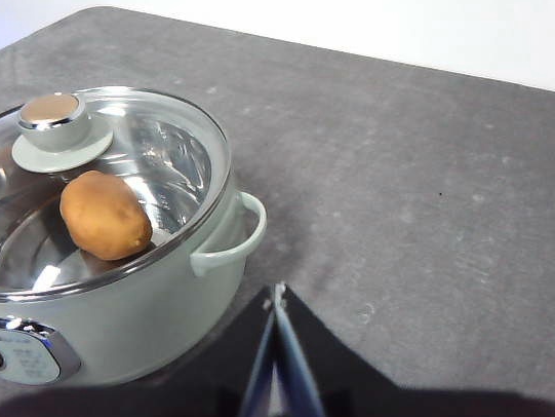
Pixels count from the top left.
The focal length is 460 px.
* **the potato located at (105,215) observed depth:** 0.372 metres.
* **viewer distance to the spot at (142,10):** 0.938 metres.
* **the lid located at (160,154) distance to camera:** 0.435 metres.
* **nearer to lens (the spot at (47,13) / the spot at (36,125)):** The spot at (36,125).
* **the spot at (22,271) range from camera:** 0.416 metres.
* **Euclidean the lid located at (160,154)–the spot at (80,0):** 0.744 metres.
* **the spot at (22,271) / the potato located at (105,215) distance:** 0.113 metres.
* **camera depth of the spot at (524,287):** 0.429 metres.
